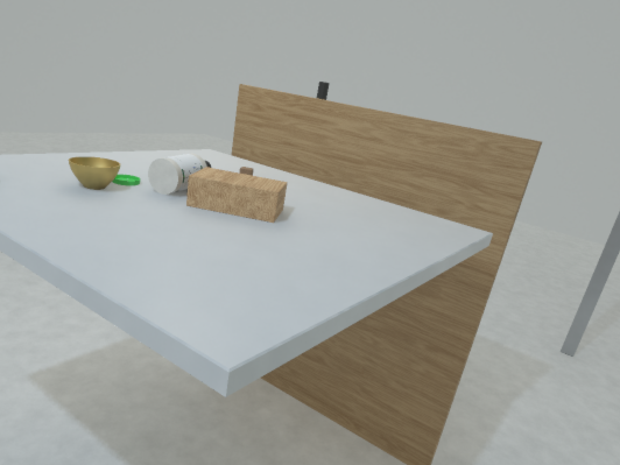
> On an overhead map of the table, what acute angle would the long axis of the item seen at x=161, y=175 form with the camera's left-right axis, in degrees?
71
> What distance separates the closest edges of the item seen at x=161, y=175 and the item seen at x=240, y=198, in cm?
1.8
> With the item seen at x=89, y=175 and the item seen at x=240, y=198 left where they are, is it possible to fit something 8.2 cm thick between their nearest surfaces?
yes
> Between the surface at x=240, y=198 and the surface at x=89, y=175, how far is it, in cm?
26.2
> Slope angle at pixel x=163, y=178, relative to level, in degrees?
90
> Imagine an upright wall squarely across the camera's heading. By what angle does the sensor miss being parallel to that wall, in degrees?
16
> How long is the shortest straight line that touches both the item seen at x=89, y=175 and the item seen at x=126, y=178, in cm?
2.1
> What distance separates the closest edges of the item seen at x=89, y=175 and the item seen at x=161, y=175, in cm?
5.0
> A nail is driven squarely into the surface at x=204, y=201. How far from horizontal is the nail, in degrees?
0
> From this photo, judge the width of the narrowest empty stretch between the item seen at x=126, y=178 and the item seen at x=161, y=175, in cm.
3.6
